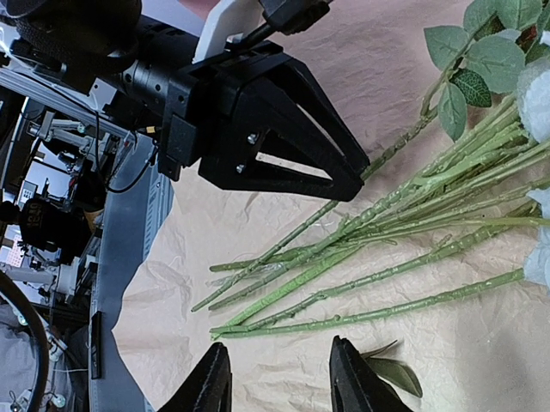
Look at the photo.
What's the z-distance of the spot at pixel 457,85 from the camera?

About 5.2 inches.

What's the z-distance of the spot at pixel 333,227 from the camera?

About 7.7 inches.

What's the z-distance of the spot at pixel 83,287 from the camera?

About 31.2 inches.

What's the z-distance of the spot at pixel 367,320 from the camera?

About 6.1 inches.

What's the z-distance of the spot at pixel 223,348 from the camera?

About 3.5 inches.

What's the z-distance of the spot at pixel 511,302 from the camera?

About 4.1 inches.

